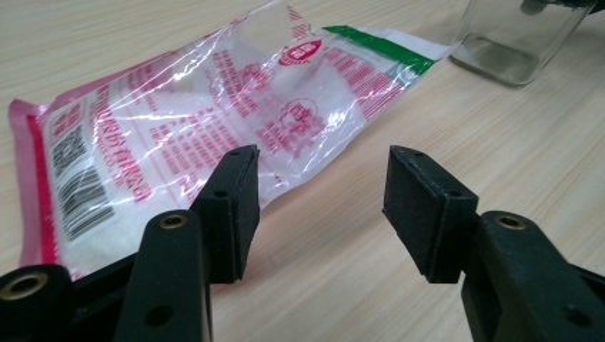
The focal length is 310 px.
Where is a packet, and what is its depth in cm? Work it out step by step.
Position in the image: (284, 89)
Endpoints: (22, 198), (427, 42)
Apparent span = √((427 − 22)² + (198 − 42)²) = 434 px
True span ≈ 21.9 cm
Distance from the camera = focal length × true span / apparent span = 310 × 21.9 / 434 = 15.6 cm
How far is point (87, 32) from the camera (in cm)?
27.0
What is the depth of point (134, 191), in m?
0.140
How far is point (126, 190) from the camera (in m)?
0.140
